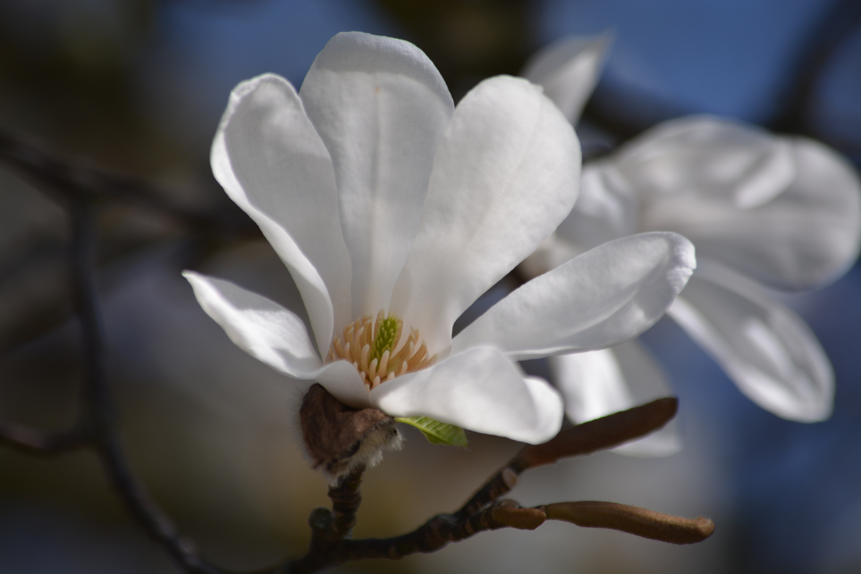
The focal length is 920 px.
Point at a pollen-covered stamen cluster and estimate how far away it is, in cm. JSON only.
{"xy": [380, 349], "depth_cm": 16.0}
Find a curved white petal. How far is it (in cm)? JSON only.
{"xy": [377, 148], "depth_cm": 15.9}
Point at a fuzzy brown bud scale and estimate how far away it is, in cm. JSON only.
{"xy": [344, 433], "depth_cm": 13.9}
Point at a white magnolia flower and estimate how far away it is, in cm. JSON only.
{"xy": [420, 239], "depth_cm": 16.1}
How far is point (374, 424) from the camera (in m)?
0.14
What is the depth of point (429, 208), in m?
0.16
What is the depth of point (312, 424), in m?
0.14
